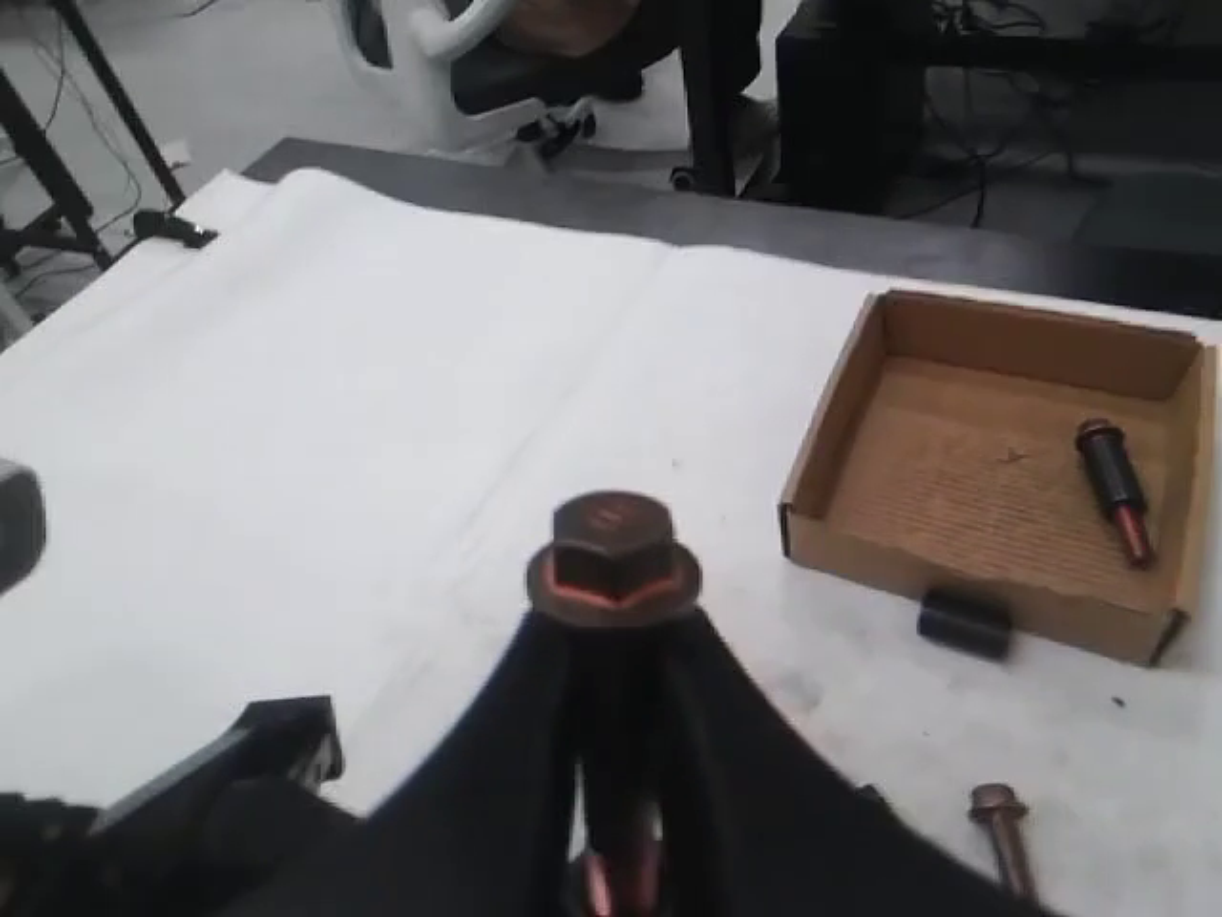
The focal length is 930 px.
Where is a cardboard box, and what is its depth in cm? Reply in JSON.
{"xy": [936, 476], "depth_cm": 44.6}
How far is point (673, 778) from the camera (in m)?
0.097
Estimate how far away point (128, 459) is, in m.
0.545
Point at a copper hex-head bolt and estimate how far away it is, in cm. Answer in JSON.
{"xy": [613, 568], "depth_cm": 10.4}
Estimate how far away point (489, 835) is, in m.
0.070
